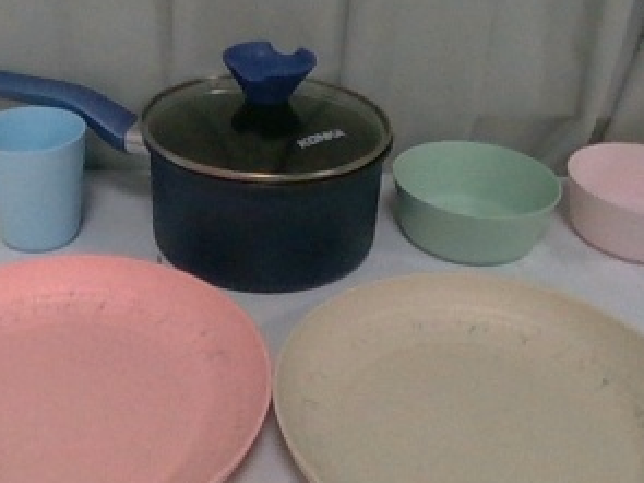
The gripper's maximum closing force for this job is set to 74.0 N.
what is distance of the surface at (531,346) to the camera
Use millimeters.

534 mm

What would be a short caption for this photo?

Colorful dishes and a lidded saucepan

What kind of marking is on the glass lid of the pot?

Pale printed lettering

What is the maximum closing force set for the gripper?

The gripper's maximum closing force is set to 74.0 N.

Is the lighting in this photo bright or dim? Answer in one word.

Dim

Check which of the surface at (84,193) and the surface at (402,348) is farther from the camera.

the surface at (84,193)

depth of the surface at (533,202)
Use millimeters.

656 mm

Estimate the camera's range to the pink plate at (55,398). Use millimeters.

466 mm

